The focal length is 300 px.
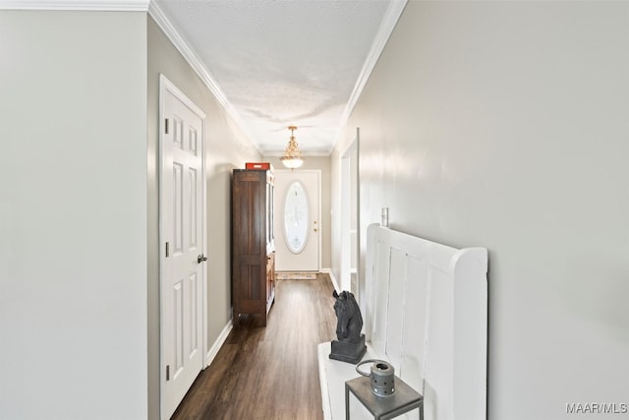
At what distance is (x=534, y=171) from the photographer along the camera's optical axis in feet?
2.28

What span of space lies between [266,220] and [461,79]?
115 inches

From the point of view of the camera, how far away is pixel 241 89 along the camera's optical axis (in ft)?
9.73

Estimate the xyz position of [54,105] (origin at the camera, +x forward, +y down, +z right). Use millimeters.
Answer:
(1697, -591, -1474)

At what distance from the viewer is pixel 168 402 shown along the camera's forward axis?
6.30ft

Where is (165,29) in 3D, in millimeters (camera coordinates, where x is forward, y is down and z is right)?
(1891, -1142, -940)

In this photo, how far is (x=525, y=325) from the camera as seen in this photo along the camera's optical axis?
740 mm

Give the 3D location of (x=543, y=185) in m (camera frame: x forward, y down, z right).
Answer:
(0.67, -0.06, 0.51)

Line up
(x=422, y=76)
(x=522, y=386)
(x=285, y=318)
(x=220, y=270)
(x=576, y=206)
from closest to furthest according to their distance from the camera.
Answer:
(x=576, y=206)
(x=522, y=386)
(x=422, y=76)
(x=220, y=270)
(x=285, y=318)

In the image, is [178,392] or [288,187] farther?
[288,187]

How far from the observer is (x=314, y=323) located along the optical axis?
3662mm

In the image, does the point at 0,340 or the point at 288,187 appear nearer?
the point at 0,340

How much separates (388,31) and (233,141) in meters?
2.44

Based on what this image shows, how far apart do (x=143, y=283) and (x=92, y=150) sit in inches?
32.2

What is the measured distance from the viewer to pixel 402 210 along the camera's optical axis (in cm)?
169

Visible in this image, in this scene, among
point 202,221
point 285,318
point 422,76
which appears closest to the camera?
point 422,76

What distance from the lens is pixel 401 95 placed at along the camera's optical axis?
169 centimetres

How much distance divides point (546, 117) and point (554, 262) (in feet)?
1.04

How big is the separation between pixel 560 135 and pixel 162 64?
2094 mm

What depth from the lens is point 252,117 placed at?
12.8 ft

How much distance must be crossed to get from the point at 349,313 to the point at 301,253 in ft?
15.3

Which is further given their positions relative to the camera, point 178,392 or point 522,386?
point 178,392

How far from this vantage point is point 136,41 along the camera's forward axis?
5.60ft
